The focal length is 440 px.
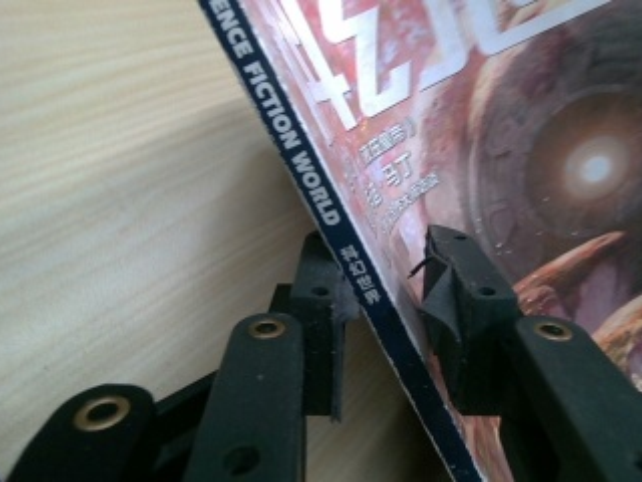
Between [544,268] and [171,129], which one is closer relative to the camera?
[544,268]

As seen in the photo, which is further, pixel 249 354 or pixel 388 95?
pixel 388 95

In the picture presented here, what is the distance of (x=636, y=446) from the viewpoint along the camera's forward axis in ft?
0.150

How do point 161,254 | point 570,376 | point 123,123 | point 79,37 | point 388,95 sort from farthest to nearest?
point 79,37 → point 123,123 → point 161,254 → point 388,95 → point 570,376

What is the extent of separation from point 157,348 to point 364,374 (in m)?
0.086

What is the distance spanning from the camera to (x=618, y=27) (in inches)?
5.41

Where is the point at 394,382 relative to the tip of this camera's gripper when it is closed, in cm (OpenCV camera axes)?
(1.6, 5.6, 8.2)

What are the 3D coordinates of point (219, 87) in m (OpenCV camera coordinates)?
(-0.063, -0.097, 0.280)

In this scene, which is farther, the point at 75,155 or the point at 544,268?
the point at 75,155

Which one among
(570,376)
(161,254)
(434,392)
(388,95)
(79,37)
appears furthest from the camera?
(79,37)

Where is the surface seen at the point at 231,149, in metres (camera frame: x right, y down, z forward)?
(-0.050, -0.052, 0.252)

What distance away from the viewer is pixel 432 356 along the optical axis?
0.090 meters

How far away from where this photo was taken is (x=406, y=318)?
8.5 centimetres

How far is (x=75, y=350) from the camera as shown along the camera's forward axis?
164 millimetres

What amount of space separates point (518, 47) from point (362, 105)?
60mm

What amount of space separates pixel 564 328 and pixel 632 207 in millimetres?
113

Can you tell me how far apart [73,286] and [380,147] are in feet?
0.431

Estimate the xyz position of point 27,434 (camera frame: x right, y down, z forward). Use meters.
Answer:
(-0.094, 0.062, 0.145)

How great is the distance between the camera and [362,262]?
8.0 centimetres

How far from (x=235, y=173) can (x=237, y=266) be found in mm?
59

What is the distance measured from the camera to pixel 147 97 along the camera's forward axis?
25.2 centimetres

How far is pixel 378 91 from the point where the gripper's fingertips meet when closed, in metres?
0.062

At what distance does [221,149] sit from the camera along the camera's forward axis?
249mm

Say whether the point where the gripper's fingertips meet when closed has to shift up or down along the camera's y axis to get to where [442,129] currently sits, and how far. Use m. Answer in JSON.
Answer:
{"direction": "up", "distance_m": 0.047}

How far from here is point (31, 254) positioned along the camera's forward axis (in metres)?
0.179

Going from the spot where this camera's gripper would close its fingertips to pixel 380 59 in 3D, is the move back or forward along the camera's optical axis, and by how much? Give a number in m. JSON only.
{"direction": "forward", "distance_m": 0.025}
